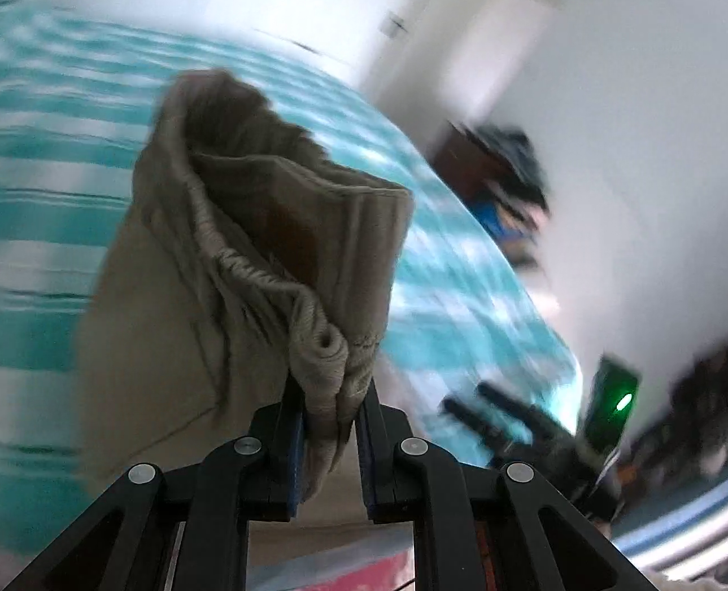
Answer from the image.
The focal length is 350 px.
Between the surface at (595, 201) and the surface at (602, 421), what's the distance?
195.5 centimeters
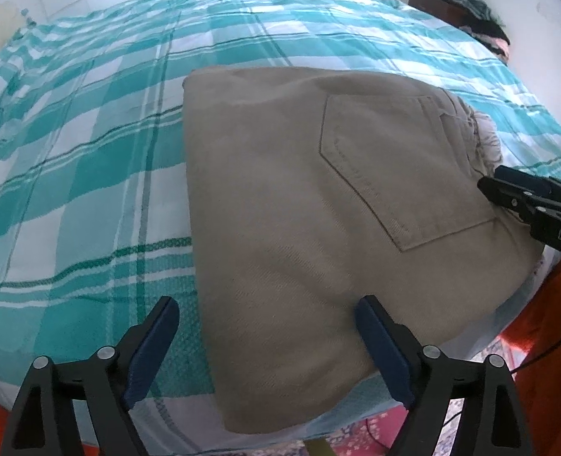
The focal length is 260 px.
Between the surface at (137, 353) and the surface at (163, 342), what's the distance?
2.0 centimeters
